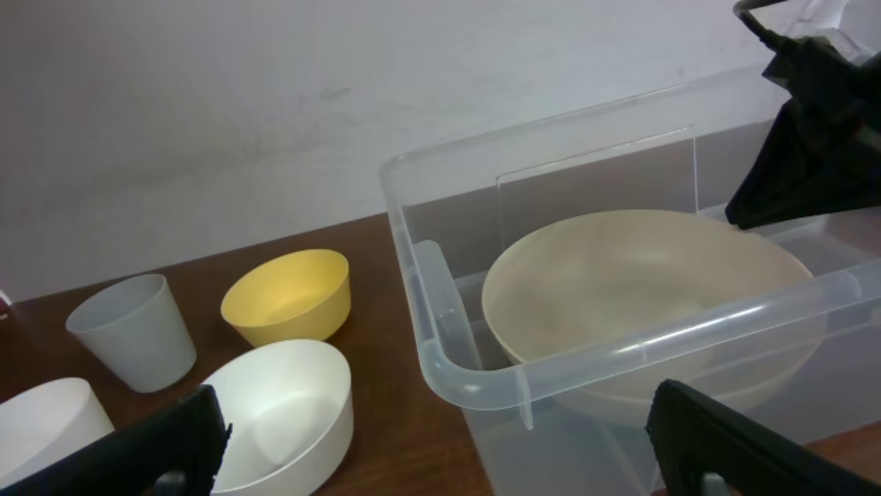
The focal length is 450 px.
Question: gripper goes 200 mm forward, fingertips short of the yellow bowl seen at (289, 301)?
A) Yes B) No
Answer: A)

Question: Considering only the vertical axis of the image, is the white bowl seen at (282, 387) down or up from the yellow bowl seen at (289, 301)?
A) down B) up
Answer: A)

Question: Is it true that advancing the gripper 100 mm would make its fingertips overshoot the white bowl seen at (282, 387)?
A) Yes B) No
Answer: B)

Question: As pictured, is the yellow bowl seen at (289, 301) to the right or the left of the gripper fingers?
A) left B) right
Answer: A)

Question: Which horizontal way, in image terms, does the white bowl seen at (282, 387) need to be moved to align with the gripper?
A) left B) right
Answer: B)

